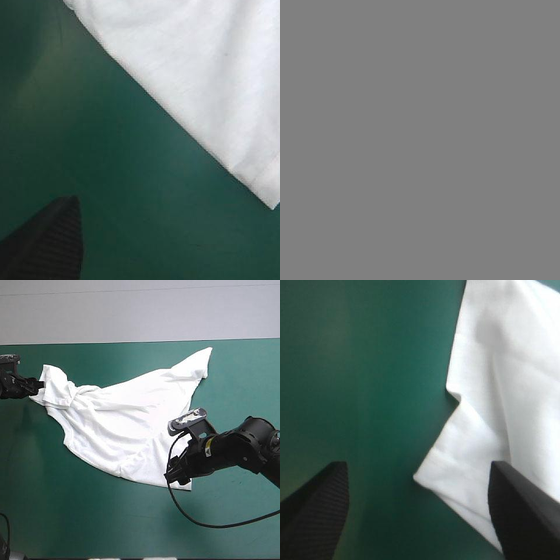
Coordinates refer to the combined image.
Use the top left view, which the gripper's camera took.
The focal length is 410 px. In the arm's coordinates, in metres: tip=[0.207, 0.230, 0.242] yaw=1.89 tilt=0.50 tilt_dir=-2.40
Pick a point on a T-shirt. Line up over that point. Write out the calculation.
T-shirt: at (250, 45)
Where the gripper would land: (234, 188)
Error right in the picture ≈ 0.011 m
Error up in the picture ≈ 0.094 m
Picture right, in the arm's axes = (cos(yaw), sin(yaw)) = (cos(1.89), sin(1.89)) = (-0.314, 0.949)
Picture up, in the arm's axes = (-sin(yaw), cos(yaw)) = (-0.949, -0.314)
Move = error right · picture right + error up · picture up = 0.011 · (-0.314, 0.949) + 0.094 · (-0.949, -0.314) = (-0.093, -0.019) m
Goal = tip + move = (0.207, 0.230) + (-0.093, -0.019) = (0.114, 0.211) m
Distance to move = √((-0.093)² + (-0.019)²) = 0.095 m
Lined up already (within 0.02 m)? 0.095 ≥ 0.02, so no
